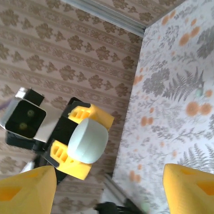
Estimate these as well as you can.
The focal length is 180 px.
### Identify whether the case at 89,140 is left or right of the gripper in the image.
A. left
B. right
A

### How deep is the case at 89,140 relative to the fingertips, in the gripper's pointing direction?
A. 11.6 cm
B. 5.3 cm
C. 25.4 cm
B

